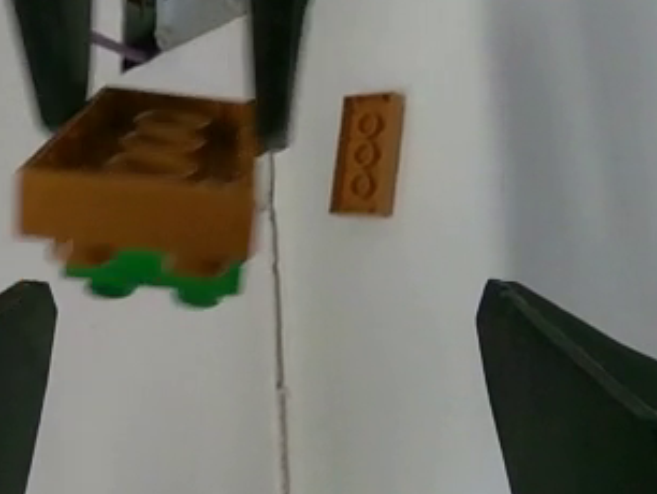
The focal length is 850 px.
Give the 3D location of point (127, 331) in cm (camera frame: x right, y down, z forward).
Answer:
(-12.5, 5.2, 52.4)

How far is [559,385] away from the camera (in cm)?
11.4

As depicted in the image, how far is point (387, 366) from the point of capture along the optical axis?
413 millimetres

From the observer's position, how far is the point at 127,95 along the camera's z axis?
5.97 inches

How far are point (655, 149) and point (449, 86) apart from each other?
10.6cm

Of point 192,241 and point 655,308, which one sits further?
point 655,308

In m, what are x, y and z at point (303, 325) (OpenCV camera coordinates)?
(-0.013, 0.041, 0.448)

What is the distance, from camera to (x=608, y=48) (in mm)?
371

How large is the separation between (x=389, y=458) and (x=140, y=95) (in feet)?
0.946

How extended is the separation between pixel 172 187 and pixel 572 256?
29.0 cm

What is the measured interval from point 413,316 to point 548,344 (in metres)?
0.292

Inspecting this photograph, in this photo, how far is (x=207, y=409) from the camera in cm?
47.4

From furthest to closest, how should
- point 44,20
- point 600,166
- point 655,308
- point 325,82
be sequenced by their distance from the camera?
point 325,82, point 600,166, point 655,308, point 44,20

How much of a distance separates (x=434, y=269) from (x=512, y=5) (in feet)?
0.433

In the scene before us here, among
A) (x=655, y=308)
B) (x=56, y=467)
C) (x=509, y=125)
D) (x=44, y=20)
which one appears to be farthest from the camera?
(x=56, y=467)

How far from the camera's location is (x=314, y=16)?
481 mm

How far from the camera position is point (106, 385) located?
20.78 inches

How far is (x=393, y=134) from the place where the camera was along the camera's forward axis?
1.393 feet

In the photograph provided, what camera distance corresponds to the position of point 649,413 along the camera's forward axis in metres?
0.092

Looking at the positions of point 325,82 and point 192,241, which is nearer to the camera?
point 192,241

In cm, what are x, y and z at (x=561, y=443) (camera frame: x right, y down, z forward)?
(3.0, 2.6, 11.4)

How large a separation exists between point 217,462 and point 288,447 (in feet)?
0.156
